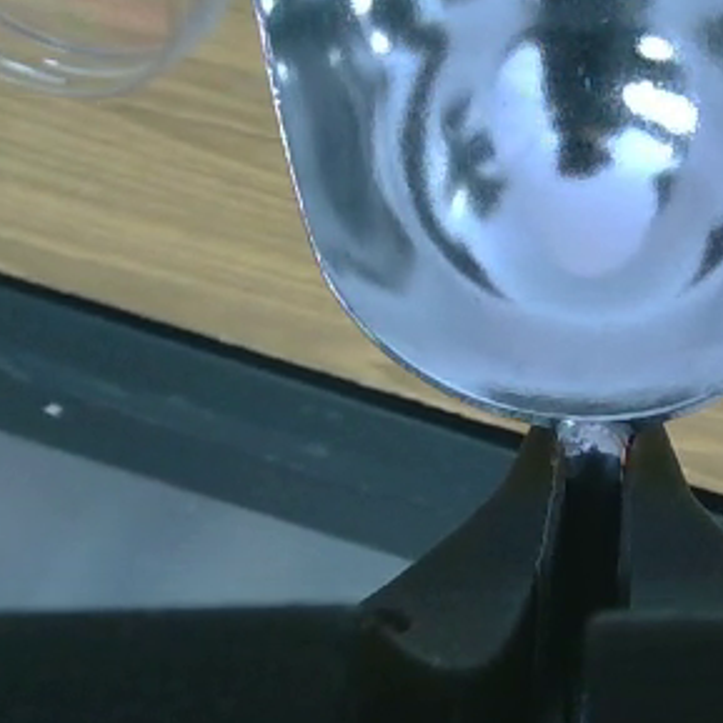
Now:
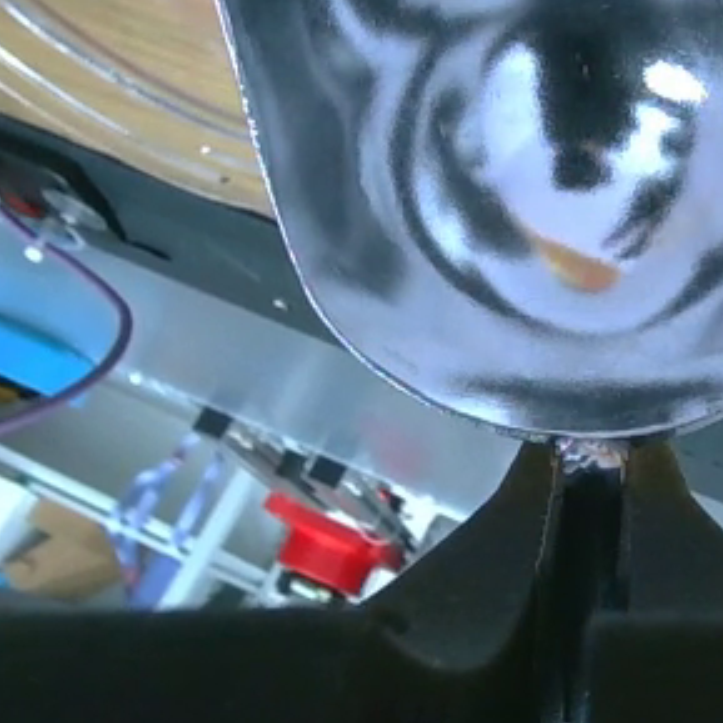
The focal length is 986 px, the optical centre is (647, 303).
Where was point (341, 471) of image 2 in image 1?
hidden
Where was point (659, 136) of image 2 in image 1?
moved
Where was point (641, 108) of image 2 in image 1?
moved
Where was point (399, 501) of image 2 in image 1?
hidden
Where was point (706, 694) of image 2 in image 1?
on the gripper
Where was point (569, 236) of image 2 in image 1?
moved
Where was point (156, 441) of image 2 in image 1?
out of view
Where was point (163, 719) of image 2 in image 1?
on the gripper
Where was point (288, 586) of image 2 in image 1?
out of view
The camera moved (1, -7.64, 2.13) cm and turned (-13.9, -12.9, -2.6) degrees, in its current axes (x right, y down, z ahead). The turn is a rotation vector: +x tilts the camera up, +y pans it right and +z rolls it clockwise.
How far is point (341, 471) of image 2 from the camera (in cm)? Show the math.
Same point in image 1: hidden, so can't triangulate
Depth by eye ≈ 87.2 cm
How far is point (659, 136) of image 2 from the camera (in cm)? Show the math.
Same point in image 1: it moved, so can't triangulate
Depth by eye ≈ 8.3 cm
